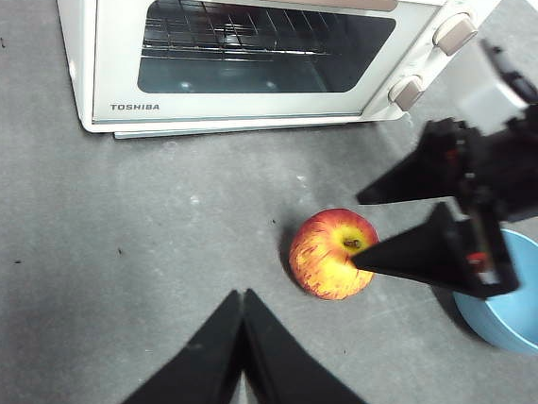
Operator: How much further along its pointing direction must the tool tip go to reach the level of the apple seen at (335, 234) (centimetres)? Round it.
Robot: 21
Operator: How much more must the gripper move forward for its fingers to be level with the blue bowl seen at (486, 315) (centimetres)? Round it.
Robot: 21
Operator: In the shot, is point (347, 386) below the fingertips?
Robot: yes
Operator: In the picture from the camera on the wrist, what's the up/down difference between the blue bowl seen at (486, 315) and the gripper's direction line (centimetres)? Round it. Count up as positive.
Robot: -16
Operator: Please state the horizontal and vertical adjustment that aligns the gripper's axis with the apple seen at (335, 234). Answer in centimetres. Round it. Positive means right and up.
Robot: [7, -8]
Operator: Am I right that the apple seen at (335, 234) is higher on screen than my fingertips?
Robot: yes
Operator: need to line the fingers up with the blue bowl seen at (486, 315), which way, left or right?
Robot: right
